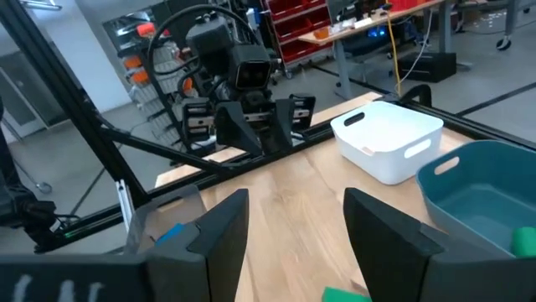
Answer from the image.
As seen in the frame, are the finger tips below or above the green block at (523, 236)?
above
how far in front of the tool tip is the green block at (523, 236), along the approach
16.7 cm
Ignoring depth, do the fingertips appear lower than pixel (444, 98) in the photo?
yes
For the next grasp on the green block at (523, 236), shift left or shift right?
right
